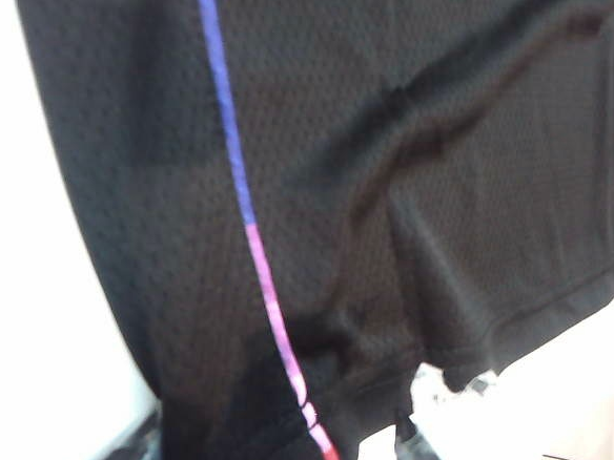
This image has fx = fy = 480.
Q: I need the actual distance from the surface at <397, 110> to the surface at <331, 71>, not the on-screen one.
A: From the surface at <397, 110> to the surface at <331, 71> it is 0.026 m.
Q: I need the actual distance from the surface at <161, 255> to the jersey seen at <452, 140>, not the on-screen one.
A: From the surface at <161, 255> to the jersey seen at <452, 140> it is 0.102 m.
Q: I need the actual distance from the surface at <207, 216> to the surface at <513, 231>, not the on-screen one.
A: From the surface at <207, 216> to the surface at <513, 231> it is 0.130 m.
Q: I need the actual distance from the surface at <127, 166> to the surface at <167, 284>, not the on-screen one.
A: From the surface at <127, 166> to the surface at <167, 284> it is 0.025 m.
